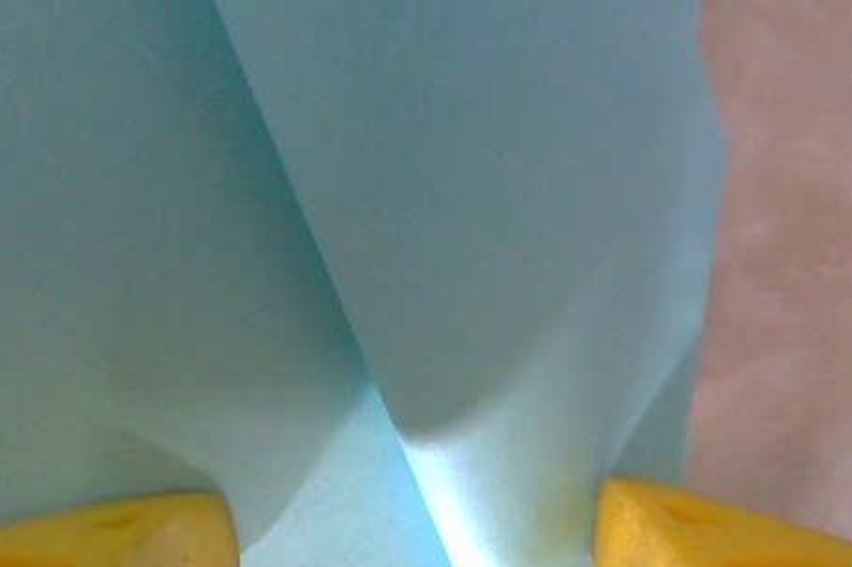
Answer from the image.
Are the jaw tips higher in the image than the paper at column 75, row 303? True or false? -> False
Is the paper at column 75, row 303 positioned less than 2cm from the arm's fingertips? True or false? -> False
